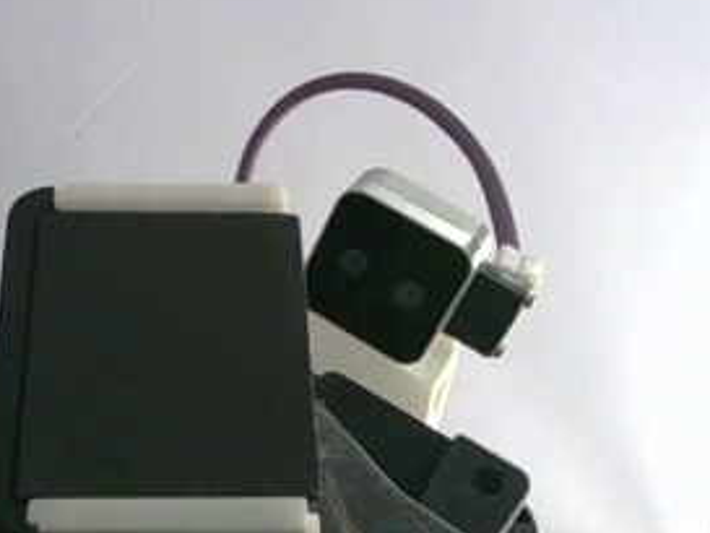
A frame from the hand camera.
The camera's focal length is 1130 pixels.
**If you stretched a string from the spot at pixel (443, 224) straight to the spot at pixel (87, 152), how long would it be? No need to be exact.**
Around 56 cm, point to point.

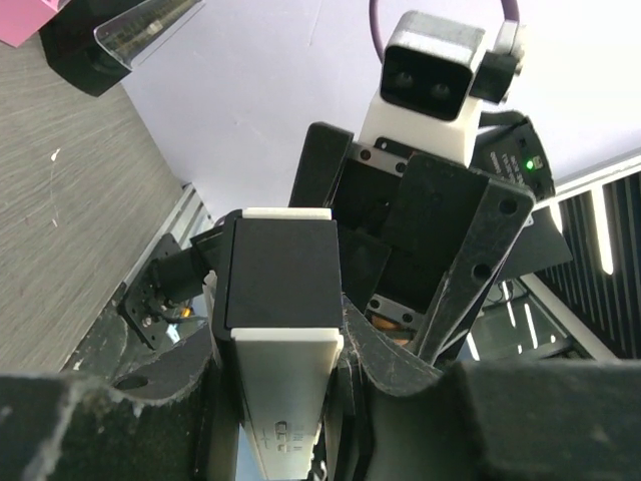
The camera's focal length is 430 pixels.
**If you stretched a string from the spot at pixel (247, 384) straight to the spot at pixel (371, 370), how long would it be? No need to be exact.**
Around 3 cm, point to point.

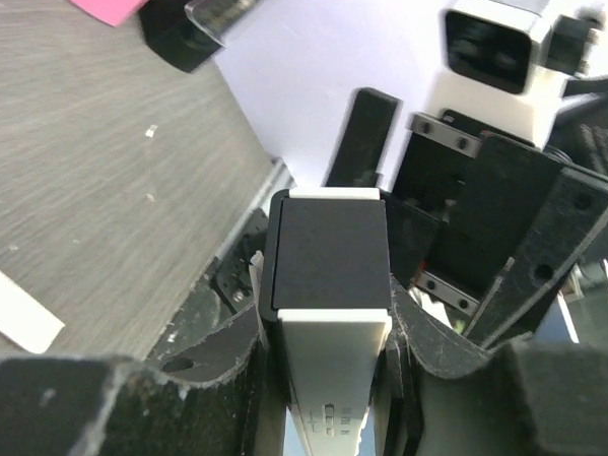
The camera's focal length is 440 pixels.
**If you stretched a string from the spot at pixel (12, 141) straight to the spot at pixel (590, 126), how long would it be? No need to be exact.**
Around 39 cm, point to point.

